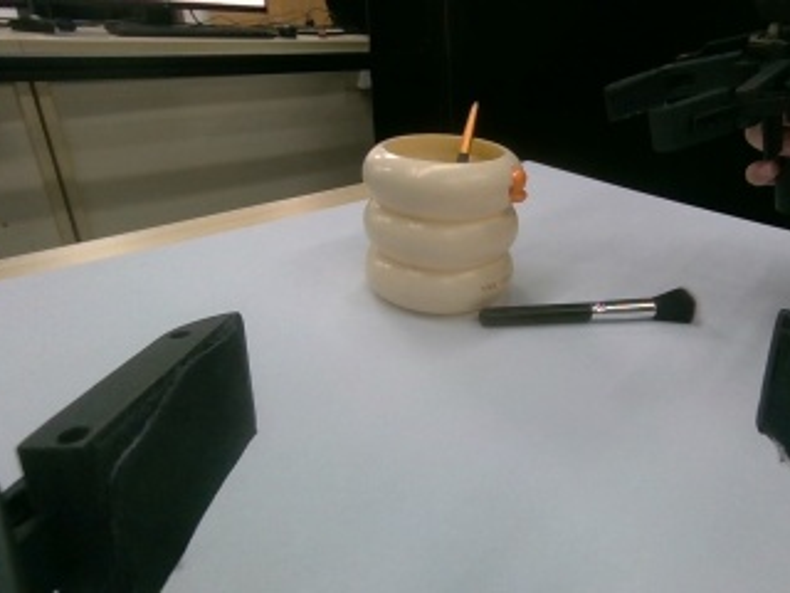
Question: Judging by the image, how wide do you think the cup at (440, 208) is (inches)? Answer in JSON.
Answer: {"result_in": 3.8}

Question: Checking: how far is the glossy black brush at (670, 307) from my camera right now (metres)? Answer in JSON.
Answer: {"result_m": 0.356}

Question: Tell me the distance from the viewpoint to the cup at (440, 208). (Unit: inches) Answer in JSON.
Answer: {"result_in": 12.3}

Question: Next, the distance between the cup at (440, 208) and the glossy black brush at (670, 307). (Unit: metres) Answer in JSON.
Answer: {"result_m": 0.169}

